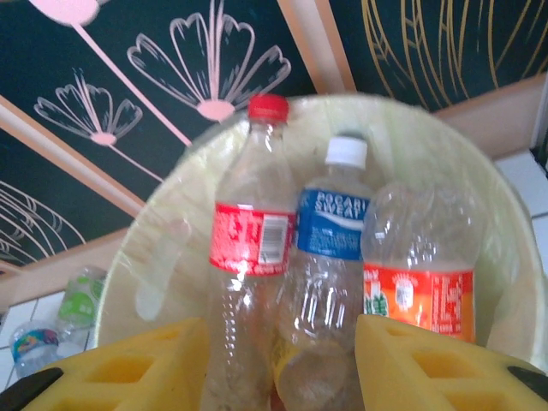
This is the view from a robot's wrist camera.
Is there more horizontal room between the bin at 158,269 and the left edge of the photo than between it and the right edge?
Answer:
No
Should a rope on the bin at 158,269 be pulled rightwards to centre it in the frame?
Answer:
Yes
